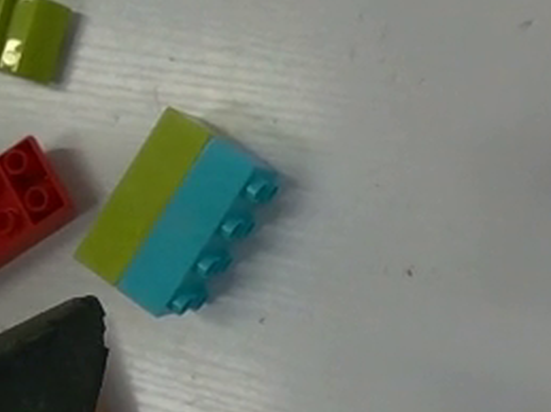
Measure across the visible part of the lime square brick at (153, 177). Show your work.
Actual size ≈ 6.3 cm
Opposite edges: (94, 270), (190, 120)
Size in the image = sqrt((190 - 94)^2 + (270 - 120)^2) = 178 px
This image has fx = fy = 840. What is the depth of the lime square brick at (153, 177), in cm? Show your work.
Depth = focal length * actual size / size in the image = 840 * 6.3 / 178 = 29.7 cm
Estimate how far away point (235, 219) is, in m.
0.292
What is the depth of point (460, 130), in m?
0.306
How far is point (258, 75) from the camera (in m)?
0.318
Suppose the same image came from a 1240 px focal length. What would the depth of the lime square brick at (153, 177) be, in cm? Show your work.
Depth = focal length * actual size / size in the image = 1240 * 6.3 / 178 = 43.9 cm
